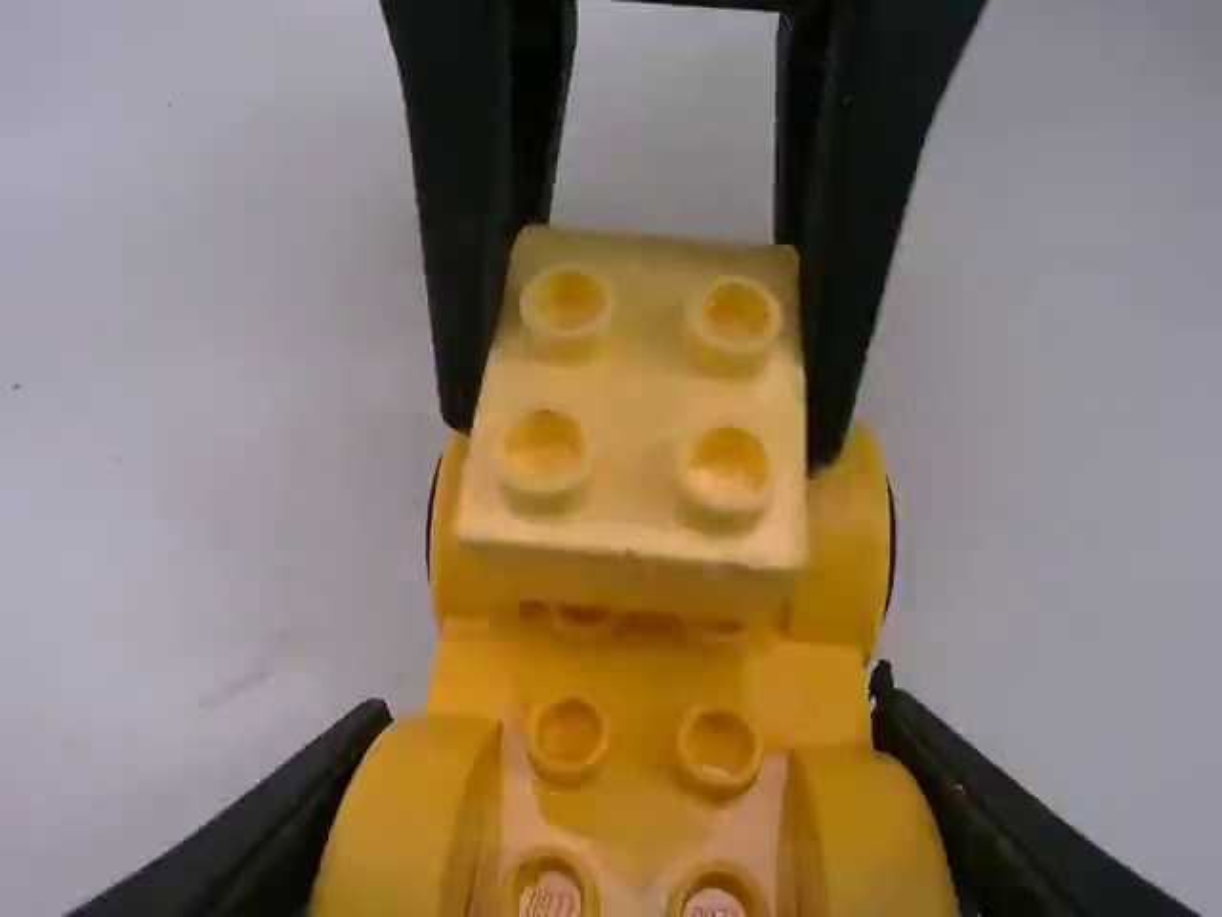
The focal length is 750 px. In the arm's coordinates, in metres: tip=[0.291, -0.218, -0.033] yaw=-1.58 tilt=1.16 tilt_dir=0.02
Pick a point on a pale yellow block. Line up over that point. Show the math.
Pale yellow block: pixel (596, 501)
Spot straight below the gripper: (631, 736)
Error right in the picture ≈ -0.001 m
Error up in the picture ≈ 0.009 m
Picture right, in the arm's axes = (cos(yaw), sin(yaw)) = (cos(-1.58), sin(-1.58)) = (-0.009, -1.000)
Picture up, in the arm's axes = (-sin(yaw), cos(yaw)) = (1.000, -0.009)
Move = error right * picture right + error up * picture up = -0.001 * (-0.009, -1.000) + 0.009 * (1.000, -0.009) = (0.009, 0.001) m
New position = tip + move = (0.291, -0.218) + (0.009, 0.001) = (0.300, -0.217) m
Distance to move = sqrt(0.009^2 + 0.001^2) = 0.009 m
Already lined up (within 0.02 m)? 0.009 < 0.02, so yes
